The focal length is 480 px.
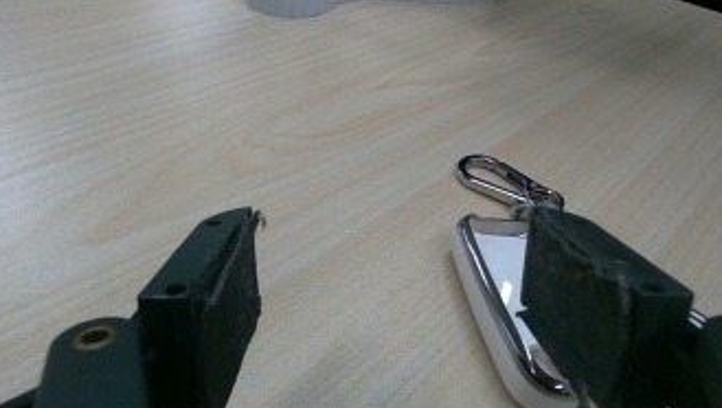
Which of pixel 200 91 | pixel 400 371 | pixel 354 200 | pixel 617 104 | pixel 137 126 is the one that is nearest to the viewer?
pixel 400 371

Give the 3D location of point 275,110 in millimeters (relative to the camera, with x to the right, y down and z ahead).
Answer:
(-41, -45, 227)

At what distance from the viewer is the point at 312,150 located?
206mm

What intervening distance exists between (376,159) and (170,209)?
0.284 ft

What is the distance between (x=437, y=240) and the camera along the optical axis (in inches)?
6.85

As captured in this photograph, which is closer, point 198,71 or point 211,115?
point 211,115

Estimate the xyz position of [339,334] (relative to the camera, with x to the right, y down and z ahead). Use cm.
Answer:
(-0.6, 3.8, 13.9)

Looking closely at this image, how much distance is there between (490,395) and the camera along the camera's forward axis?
13.0 centimetres

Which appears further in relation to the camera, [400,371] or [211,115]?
[211,115]

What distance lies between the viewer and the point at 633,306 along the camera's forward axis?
68 mm

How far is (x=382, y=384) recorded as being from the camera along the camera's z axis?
0.129 metres

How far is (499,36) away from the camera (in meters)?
0.331

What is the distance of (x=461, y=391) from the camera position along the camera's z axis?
130mm

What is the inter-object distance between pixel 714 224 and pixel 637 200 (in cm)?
3.1

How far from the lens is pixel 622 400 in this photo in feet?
0.234

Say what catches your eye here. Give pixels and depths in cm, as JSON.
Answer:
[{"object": "fob", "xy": [497, 281], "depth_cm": 14.3}, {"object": "carabiner", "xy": [497, 176], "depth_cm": 20.8}]

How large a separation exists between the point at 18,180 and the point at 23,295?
0.057m

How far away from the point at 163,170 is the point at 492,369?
0.140 meters
